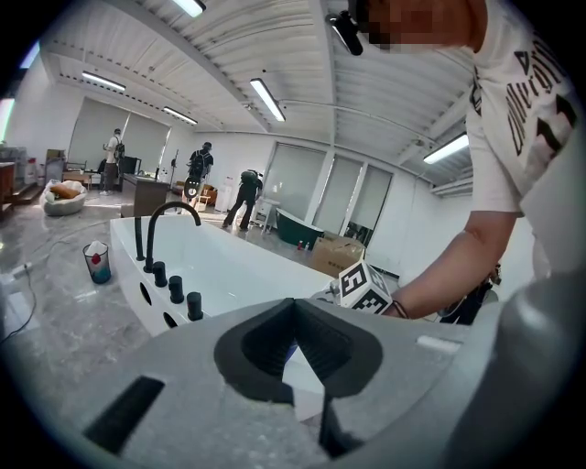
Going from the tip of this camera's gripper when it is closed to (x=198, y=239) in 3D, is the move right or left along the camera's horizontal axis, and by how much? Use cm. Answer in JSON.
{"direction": "left", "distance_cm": 86.0}

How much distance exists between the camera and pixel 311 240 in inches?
124.85

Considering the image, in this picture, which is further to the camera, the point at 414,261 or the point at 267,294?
the point at 414,261

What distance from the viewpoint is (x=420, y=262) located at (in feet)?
9.93

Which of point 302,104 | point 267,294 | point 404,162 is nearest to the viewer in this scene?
point 267,294

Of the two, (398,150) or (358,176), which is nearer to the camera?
(398,150)

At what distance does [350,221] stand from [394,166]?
6.416 ft

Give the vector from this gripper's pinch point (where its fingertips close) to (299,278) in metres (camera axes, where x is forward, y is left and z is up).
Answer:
(0.900, -0.044, -0.303)

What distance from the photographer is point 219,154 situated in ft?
13.39

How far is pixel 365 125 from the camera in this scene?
2198mm

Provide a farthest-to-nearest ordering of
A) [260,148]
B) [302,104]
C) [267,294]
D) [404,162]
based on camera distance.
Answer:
[260,148] > [404,162] > [302,104] > [267,294]

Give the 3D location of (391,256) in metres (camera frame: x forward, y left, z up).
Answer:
(3.283, -2.690, -0.690)

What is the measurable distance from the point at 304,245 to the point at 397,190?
2.89 meters

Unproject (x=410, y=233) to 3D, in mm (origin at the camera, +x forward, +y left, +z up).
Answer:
(3068, -3172, -37)

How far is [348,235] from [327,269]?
73.73 inches

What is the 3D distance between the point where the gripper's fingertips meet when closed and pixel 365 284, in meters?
0.13

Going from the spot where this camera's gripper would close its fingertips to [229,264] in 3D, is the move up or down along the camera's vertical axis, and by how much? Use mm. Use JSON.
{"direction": "down", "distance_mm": 215}

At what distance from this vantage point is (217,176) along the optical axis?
4.22 metres

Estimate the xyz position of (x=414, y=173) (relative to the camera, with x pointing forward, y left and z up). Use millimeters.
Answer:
(2716, -3115, 1497)

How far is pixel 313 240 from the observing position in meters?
3.16

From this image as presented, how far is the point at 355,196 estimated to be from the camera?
3.47 meters

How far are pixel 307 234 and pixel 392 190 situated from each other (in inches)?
101.00

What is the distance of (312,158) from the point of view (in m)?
3.64

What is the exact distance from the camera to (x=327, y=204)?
3.77 meters

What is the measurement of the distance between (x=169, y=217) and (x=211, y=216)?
253.7 centimetres

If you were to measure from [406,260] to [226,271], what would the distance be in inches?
168.56
